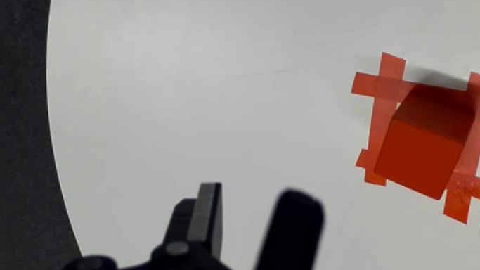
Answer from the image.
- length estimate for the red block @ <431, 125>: 80 mm
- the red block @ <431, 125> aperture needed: 48 mm
